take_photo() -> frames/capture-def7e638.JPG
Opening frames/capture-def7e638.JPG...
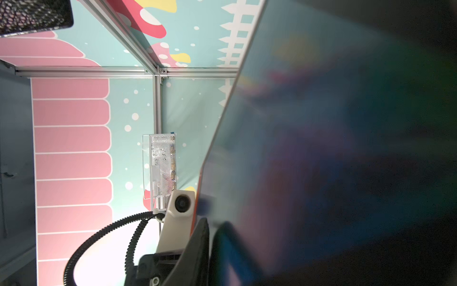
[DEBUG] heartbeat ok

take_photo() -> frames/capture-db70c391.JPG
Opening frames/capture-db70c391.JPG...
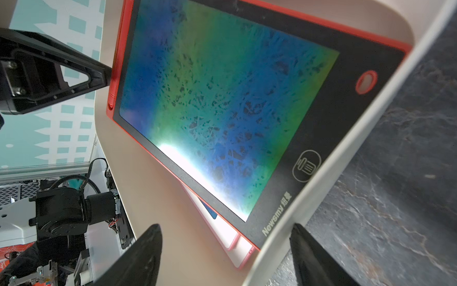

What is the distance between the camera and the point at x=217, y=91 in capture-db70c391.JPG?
About 128 mm.
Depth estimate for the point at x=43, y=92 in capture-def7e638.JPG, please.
About 661 mm.
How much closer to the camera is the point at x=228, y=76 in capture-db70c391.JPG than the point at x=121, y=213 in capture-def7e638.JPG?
570 mm.
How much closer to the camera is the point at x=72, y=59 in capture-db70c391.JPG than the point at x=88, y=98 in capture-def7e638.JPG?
507 mm.
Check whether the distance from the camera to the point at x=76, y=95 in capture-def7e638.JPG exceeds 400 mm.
Yes.
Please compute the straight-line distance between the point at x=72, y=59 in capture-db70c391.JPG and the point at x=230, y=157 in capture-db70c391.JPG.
About 182 mm.
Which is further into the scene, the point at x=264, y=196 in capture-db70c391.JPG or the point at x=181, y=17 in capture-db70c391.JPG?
The point at x=181, y=17 in capture-db70c391.JPG.
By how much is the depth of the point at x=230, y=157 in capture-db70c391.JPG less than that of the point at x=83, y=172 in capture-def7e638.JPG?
552 mm.
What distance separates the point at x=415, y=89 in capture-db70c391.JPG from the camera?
About 100 mm.
